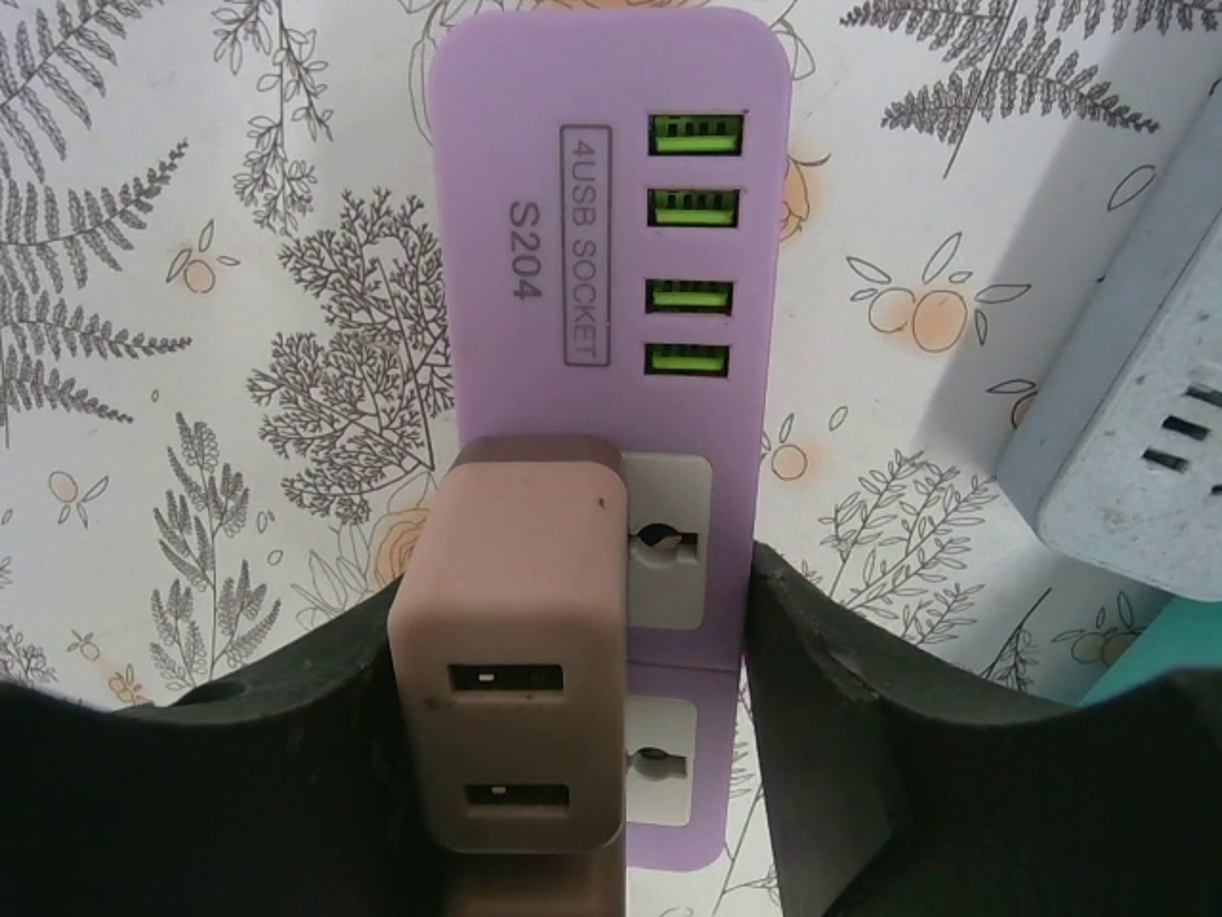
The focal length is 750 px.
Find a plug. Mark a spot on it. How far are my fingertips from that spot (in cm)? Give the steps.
Where the fingertips would meet: at (610, 554), depth ≈ 14.9 cm
Plug: at (506, 625), depth ≈ 8.0 cm
Forward = object depth - fingertip depth = 8.0 - 14.9 = -6.9 cm
Right of the fingertips ≈ -1.2 cm
Down from the fingertips ≈ -0.1 cm
Distance = √(forward² + right² + down²) = √((-6.9)² + (-1.2)² + (-0.1)²) = 7.0 cm
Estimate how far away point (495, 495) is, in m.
0.100
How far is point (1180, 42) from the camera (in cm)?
13.3
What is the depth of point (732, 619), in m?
0.130
